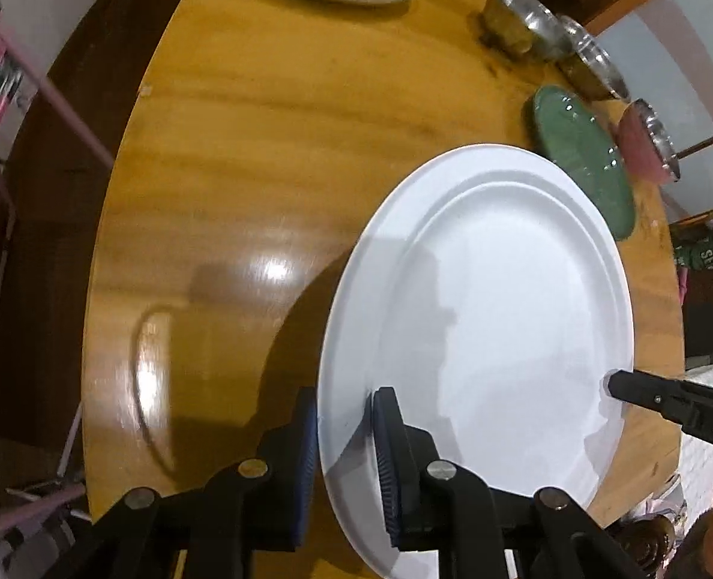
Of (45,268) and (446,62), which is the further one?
(45,268)

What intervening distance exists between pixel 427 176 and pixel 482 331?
7.3 cm

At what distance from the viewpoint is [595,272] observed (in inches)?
7.48

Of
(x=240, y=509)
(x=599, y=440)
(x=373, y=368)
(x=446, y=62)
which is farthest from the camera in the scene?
(x=446, y=62)

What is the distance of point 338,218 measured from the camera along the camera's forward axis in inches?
8.68

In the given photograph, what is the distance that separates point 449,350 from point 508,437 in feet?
0.184

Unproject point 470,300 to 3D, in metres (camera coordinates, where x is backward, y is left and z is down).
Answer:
(-0.159, -0.051, 0.005)

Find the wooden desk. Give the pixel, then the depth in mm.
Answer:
(246,152), 207 mm

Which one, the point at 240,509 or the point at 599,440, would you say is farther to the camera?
the point at 599,440

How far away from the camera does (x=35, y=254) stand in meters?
0.642

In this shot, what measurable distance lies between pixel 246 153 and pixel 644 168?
489mm

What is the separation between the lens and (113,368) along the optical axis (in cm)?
15.9

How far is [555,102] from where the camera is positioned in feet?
1.079

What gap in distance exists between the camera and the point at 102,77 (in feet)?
2.556

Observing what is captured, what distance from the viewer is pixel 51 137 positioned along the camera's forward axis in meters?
0.691

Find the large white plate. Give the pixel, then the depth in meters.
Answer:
[481,344], 0.159 meters

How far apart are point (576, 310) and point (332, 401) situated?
0.508 ft

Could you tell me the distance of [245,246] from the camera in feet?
0.646

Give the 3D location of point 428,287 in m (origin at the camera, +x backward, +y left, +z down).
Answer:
(-0.151, -0.030, -0.001)
